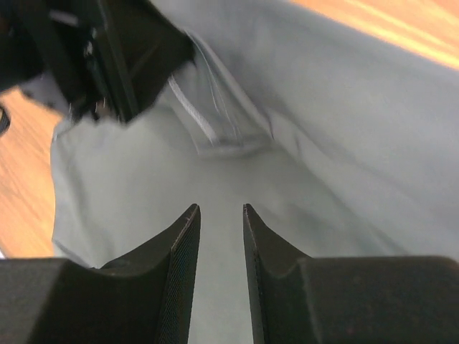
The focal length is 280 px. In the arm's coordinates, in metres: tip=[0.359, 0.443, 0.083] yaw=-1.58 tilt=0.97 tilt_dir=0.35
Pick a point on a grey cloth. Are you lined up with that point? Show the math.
Grey cloth: pixel (323, 129)
Where the gripper would land if lowered straight down: (262, 201)
Gap right in the picture ≈ 0.044 m
Gap up in the picture ≈ 0.048 m
Picture right, in the arm's axes = (cos(yaw), sin(yaw)) = (cos(-1.58), sin(-1.58)) = (-0.009, -1.000)
Picture up, in the arm's axes = (-sin(yaw), cos(yaw)) = (1.000, -0.009)
Move = gap right × picture right + gap up × picture up = 0.044 × (-0.009, -1.000) + 0.048 × (1.000, -0.009) = (0.048, -0.044) m
New position = tip + move = (0.359, 0.443) + (0.048, -0.044) = (0.407, 0.399) m
Distance to move = √(0.048² + (-0.044)²) = 0.065 m
Lined up (within 0.02 m)? 0.065 ≥ 0.02, so no
